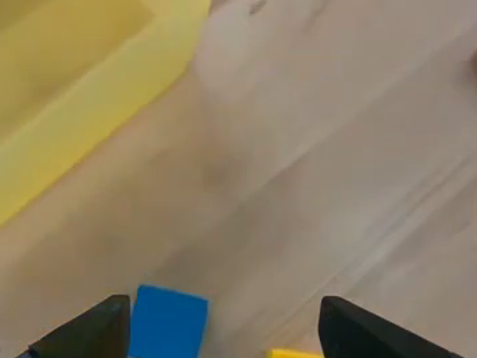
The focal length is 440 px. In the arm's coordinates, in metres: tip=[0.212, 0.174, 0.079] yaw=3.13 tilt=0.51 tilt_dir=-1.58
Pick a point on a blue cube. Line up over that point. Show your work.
Blue cube: pixel (168, 326)
Going straight down, the gripper lands at: (216, 315)
Error right in the image: about -0.022 m
Error up in the image: about -0.004 m
Image right, in the arm's axes = (cos(yaw), sin(yaw)) = (cos(3.13), sin(3.13)) = (-1.000, 0.012)
Image up, in the arm's axes = (-sin(yaw), cos(yaw)) = (-0.012, -1.000)
Move = error right * image right + error up * image up = -0.022 * (-1.000, 0.012) + (-0.004) * (-0.012, -1.000) = (0.022, 0.004) m
New position = tip + move = (0.212, 0.174) + (0.022, 0.004) = (0.234, 0.178) m
Distance to move = sqrt(0.022^2 + 0.004^2) = 0.022 m
Lined up before moving (within 0.02 m)? 0.022 >= 0.02, so no
